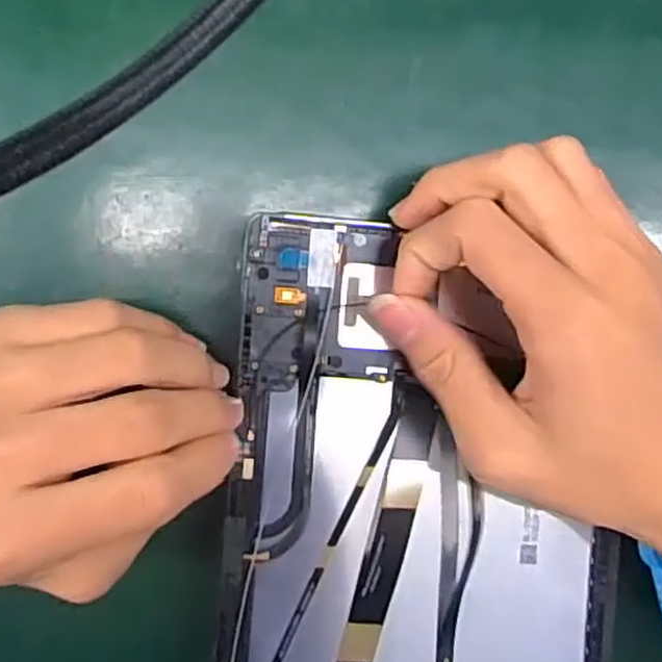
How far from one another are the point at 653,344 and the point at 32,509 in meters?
0.197

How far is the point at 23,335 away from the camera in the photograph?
0.721ft

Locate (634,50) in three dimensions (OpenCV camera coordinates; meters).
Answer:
(0.134, -0.126, 0.316)

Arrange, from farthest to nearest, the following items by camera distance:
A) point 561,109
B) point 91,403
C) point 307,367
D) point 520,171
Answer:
1. point 561,109
2. point 307,367
3. point 520,171
4. point 91,403

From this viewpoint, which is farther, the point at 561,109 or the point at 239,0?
the point at 561,109

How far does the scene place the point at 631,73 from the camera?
0.317 metres

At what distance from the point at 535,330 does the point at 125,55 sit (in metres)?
0.197

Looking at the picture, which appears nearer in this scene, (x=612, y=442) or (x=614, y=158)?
(x=612, y=442)

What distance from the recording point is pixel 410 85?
0.305 meters

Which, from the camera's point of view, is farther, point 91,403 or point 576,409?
point 576,409

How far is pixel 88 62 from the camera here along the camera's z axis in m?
0.287

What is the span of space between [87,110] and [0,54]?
0.782 ft

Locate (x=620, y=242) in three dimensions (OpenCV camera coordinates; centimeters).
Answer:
(9.7, -3.2, 24.8)

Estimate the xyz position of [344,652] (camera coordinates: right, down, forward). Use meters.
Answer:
(0.004, 0.120, 0.299)

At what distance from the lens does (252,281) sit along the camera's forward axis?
27.9 centimetres

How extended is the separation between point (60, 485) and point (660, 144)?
28.1 centimetres

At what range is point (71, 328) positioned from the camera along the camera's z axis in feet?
0.741

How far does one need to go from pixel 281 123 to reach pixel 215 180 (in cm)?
3.7

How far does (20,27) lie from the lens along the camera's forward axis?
0.919ft

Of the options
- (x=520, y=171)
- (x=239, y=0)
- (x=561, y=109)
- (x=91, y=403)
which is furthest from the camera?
(x=561, y=109)

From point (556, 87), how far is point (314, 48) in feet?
0.355

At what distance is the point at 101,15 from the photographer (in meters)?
0.283

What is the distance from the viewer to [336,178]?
0.306 m
